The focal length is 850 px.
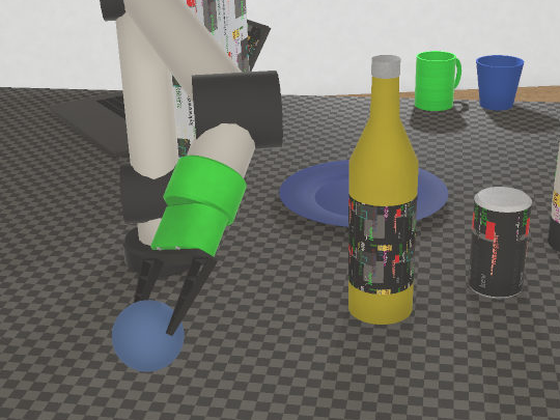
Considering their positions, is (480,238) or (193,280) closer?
(193,280)

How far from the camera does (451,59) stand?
162.2 cm

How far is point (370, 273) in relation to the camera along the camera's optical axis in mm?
945

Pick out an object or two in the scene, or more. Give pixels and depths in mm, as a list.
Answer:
- ball (146, 336): 758 mm
- can (499, 242): 977 mm
- bottle (383, 206): 907 mm

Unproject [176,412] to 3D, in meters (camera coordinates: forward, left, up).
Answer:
(0.838, 0.102, -0.201)

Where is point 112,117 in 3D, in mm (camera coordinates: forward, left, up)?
(1640, 323, 178)

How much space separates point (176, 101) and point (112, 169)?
181mm

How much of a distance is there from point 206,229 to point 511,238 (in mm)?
383

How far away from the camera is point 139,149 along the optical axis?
3.430 feet

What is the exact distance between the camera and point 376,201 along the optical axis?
0.906 m

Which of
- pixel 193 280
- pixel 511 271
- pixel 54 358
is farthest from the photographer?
pixel 511 271

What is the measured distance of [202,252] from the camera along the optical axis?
0.777m

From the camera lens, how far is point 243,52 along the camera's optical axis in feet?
4.807

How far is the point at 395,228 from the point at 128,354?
1.067ft

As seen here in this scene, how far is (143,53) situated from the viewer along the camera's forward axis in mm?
1007

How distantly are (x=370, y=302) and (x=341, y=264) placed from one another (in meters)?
0.146

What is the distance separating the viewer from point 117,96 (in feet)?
5.767
